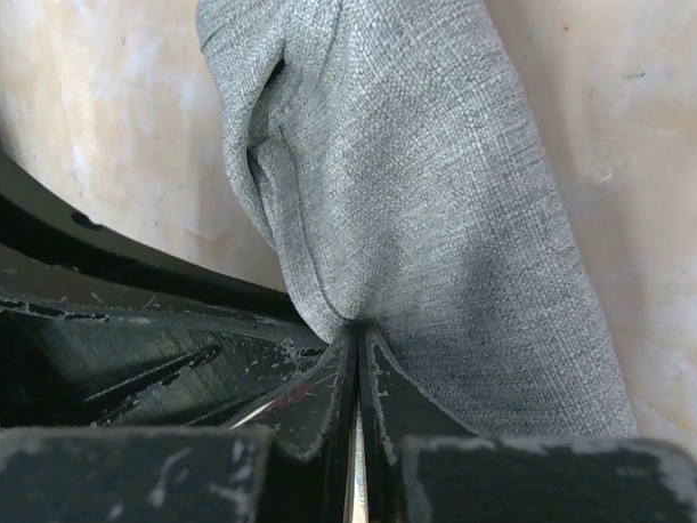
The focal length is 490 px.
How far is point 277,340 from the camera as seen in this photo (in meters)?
0.140

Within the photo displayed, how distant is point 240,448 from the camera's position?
0.033 metres

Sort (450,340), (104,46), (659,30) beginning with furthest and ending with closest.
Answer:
(104,46)
(450,340)
(659,30)

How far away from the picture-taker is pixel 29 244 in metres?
0.135

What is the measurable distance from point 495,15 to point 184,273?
10.9 cm

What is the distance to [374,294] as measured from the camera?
0.134 m

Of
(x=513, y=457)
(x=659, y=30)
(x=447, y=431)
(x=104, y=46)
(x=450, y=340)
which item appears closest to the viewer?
(x=513, y=457)

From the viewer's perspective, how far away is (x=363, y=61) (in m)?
0.114

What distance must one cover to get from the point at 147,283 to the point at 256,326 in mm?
35

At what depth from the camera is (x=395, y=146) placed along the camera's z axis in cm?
11.9

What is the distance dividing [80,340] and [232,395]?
42 millimetres

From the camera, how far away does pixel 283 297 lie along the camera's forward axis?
0.515ft

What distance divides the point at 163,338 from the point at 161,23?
12.2cm

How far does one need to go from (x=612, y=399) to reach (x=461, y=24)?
92mm

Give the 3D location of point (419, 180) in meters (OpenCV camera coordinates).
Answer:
(0.017, -0.020, 0.120)

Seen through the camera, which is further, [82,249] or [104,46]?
[104,46]

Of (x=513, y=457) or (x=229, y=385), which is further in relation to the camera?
(x=229, y=385)

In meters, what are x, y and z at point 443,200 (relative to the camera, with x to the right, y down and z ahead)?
(0.023, -0.015, 0.117)

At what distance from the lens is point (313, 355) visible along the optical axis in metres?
0.146

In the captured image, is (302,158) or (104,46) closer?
(302,158)

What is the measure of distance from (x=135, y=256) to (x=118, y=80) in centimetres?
10.3

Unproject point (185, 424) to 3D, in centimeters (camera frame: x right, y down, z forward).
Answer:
(-4.7, 4.7, 14.4)

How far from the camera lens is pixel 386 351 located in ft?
0.389
